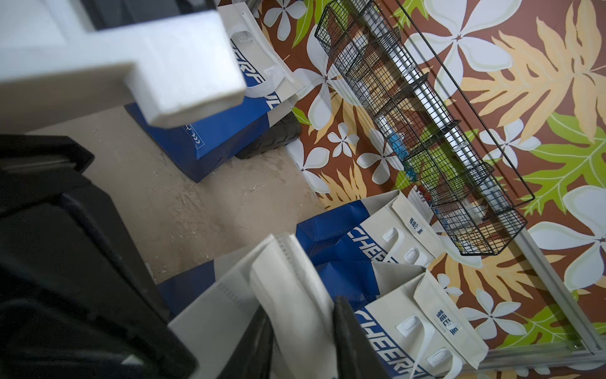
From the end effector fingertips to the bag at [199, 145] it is 27.7 cm.
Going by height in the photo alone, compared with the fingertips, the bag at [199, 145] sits higher.
